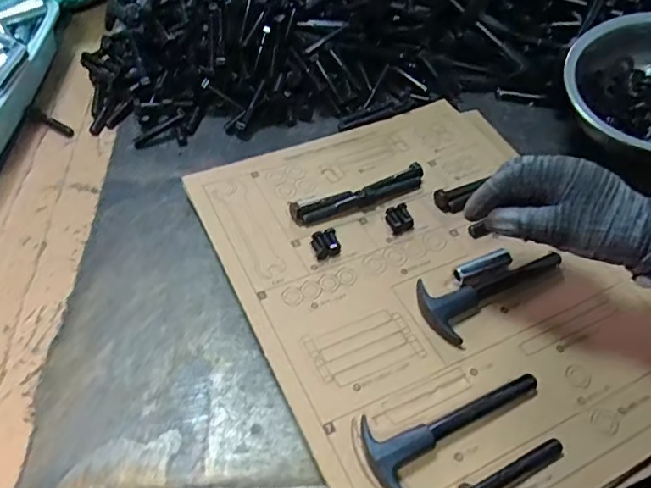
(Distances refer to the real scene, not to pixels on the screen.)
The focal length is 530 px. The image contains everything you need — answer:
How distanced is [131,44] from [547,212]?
18.48 inches

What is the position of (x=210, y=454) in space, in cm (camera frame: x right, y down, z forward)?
(-7.6, 13.9, 34.9)

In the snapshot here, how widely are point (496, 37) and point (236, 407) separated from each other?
517 mm

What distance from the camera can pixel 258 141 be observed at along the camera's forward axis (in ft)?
1.845

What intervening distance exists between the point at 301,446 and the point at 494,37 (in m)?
0.517

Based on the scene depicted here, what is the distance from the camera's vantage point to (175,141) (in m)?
0.553

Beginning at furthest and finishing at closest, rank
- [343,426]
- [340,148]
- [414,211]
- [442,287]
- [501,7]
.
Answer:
[501,7] → [340,148] → [414,211] → [442,287] → [343,426]

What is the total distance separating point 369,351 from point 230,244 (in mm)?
148

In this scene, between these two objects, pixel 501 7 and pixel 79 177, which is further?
pixel 501 7

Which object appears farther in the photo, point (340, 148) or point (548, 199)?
point (340, 148)

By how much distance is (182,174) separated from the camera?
1.679 feet

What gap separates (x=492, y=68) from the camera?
626 mm

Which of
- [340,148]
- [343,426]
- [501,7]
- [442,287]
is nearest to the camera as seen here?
[343,426]

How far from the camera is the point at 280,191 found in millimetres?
494

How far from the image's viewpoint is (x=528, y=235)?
35.9 cm

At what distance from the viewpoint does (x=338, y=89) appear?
0.585 m

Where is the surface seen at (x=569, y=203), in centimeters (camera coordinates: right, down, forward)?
(15.8, -2.6, 34.2)

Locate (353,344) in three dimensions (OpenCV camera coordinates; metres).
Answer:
(0.020, 0.074, 0.389)

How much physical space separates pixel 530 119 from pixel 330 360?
1.329 feet

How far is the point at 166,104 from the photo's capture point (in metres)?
0.554

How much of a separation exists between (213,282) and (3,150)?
28.5 cm

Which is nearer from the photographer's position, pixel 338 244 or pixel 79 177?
pixel 338 244

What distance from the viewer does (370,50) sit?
0.600 meters
